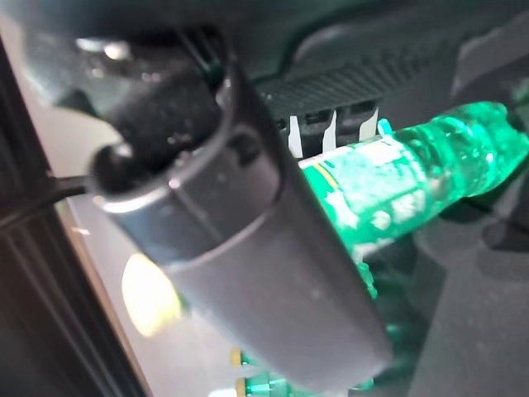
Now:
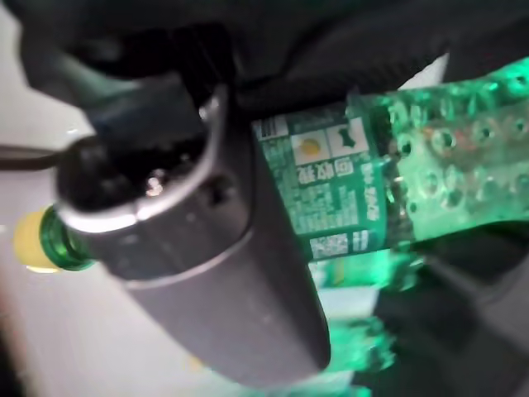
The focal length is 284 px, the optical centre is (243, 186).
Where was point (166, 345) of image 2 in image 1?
[211, 358]
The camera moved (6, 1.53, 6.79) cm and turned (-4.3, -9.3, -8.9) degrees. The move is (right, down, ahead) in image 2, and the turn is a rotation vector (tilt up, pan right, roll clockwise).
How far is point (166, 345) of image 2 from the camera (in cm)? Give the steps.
Same point in image 1: (211, 358)
Lens distortion: small
Corrected for the turn = (211, 358) rotated by (4.3, 9.3, 8.9) degrees = (234, 325)
Disparity in x = 234 - 166 = 68 px
Pixels from centre = 234 - 243 = -9 px
Depth = (focal length * move right - pixels from centre * move ahead) / disparity = (284 * 6 - (-9) * 6.79) / 68 = (1704 - (-61.11)) / 68 = 1765.11 / 68 = 26.0 cm
